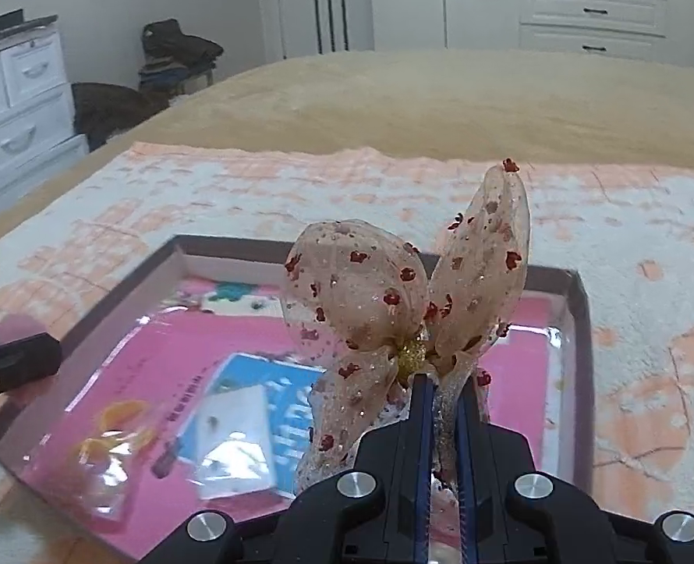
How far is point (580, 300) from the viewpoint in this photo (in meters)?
0.240

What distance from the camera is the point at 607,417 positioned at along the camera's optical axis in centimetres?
20.8

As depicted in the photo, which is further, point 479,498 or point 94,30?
point 94,30

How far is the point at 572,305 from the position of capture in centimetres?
25.1

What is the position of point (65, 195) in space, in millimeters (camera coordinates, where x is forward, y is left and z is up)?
(601, 414, 119)

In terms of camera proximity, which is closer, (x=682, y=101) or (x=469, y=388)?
(x=469, y=388)

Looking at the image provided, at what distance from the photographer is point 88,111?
145.4 centimetres

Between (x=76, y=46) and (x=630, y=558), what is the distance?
2.315 meters

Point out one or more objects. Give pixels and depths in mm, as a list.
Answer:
- shallow tray [577,322]: 236 mm
- sheer bow clip [404,297]: 142 mm
- small packet [233,447]: 220 mm

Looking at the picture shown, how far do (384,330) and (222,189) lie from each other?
16.93 inches

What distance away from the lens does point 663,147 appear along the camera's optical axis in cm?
53.0

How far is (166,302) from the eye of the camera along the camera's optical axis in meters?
0.356

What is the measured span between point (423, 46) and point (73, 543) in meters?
2.591

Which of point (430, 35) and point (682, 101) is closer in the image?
point (682, 101)

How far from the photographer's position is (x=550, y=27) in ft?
6.671

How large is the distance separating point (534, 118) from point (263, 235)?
0.477 metres

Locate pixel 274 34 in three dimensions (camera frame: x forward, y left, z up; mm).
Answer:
(3065, 585, 1727)

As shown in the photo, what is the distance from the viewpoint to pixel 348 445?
12.8 centimetres
